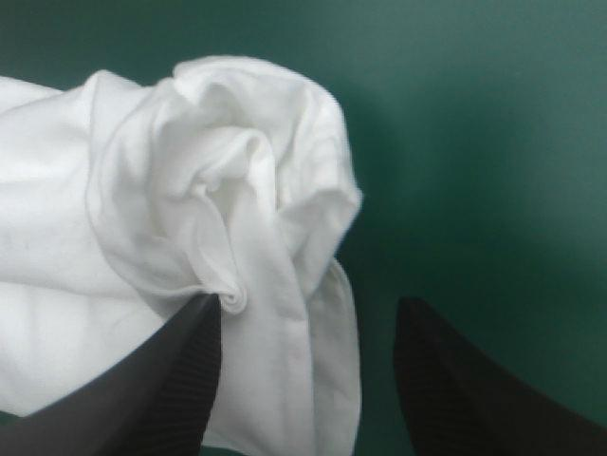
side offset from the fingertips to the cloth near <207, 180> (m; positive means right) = -0.025
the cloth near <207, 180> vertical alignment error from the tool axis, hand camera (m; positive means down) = -0.038
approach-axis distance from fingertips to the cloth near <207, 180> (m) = 0.008
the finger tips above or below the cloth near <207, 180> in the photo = below
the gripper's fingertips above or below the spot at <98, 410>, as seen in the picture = above
